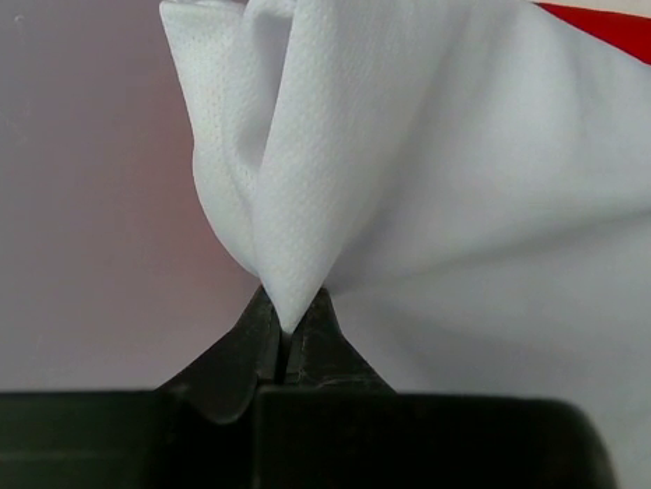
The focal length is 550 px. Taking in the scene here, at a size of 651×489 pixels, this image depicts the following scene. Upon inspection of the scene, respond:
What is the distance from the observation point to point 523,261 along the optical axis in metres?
0.20

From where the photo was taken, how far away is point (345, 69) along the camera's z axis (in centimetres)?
12.4

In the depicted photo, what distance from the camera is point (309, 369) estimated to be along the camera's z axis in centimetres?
8.8

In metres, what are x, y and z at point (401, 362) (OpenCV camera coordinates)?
(0.026, 0.041, 0.191)

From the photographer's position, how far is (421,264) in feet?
0.58

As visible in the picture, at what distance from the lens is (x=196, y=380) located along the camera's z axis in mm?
84

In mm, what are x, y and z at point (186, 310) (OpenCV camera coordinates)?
(-97, 46, 381)

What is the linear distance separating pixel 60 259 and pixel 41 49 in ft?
0.36

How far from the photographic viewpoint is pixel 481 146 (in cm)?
17.5

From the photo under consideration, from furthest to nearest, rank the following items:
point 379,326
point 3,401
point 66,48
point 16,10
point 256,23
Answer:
point 66,48, point 16,10, point 379,326, point 256,23, point 3,401

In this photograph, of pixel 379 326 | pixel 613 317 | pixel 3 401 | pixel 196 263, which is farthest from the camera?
pixel 196 263

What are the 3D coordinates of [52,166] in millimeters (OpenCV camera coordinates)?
(-145, -41, 286)

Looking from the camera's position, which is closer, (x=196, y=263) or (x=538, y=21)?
(x=538, y=21)

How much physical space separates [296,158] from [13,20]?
0.708ft

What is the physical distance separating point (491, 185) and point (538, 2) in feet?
0.62

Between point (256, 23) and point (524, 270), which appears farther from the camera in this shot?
point (524, 270)

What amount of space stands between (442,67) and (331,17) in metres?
0.05

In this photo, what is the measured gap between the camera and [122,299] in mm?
339

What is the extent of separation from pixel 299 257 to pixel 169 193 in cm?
24.9

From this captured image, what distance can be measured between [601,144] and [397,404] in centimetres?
18.1

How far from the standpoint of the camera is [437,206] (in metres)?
0.17

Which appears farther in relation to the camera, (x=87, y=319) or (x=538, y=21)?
(x=87, y=319)

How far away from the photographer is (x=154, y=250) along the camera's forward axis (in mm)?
348
